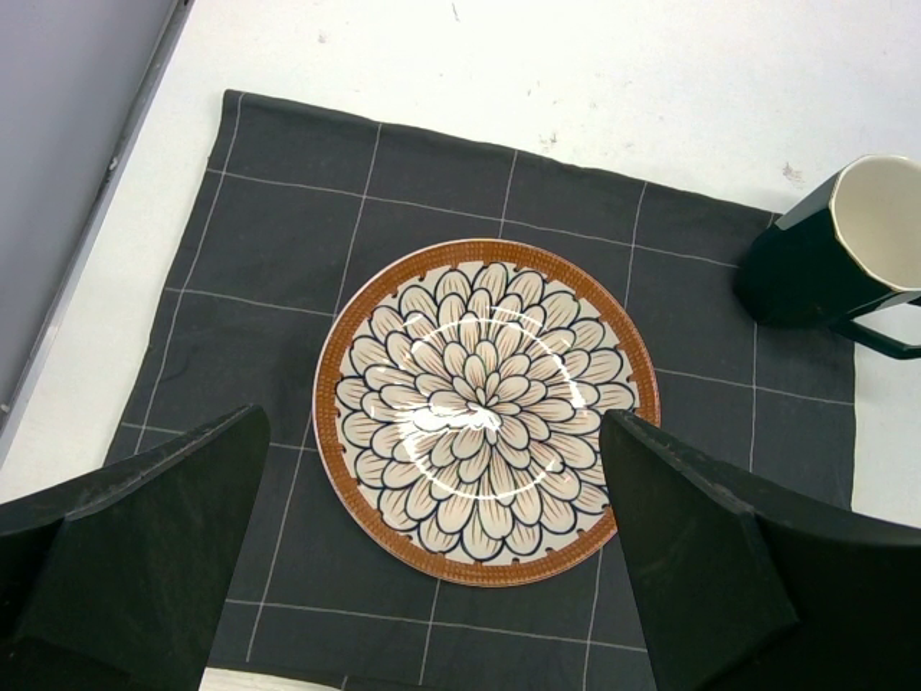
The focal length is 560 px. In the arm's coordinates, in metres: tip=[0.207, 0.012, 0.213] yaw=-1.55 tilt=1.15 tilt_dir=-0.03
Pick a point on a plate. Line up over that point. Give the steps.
Plate: pixel (485, 412)
Where the gripper would land: (408, 467)
Gap right in the picture ≈ 0.047 m
Gap up in the picture ≈ 0.034 m
Picture right, in the arm's axes = (cos(yaw), sin(yaw)) = (cos(-1.55), sin(-1.55)) = (0.021, -1.000)
Picture up, in the arm's axes = (-sin(yaw), cos(yaw)) = (1.000, 0.021)
Move = gap right * picture right + gap up * picture up = 0.047 * (0.021, -1.000) + 0.034 * (1.000, 0.021) = (0.035, -0.046) m
Target = tip + move = (0.207, 0.012) + (0.035, -0.046) = (0.242, -0.034) m
Distance to move = sqrt(0.035^2 + (-0.046)^2) = 0.058 m
Lined up to begin with (within 0.02 m)? 0.058 >= 0.02, so no
